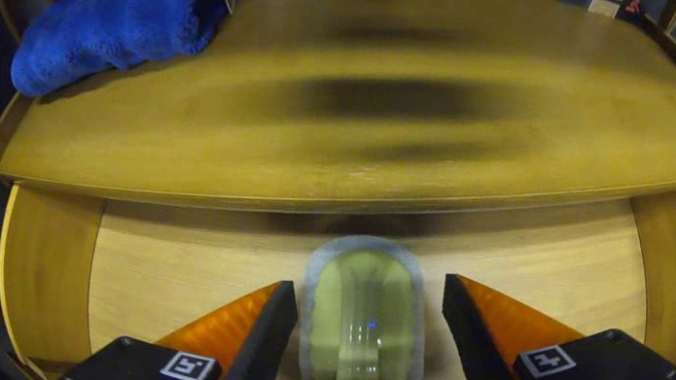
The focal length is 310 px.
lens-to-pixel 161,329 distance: 18.7 centimetres.
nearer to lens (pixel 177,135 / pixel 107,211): Pixel 177,135.
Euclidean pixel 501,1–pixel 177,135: 21.7 centimetres.
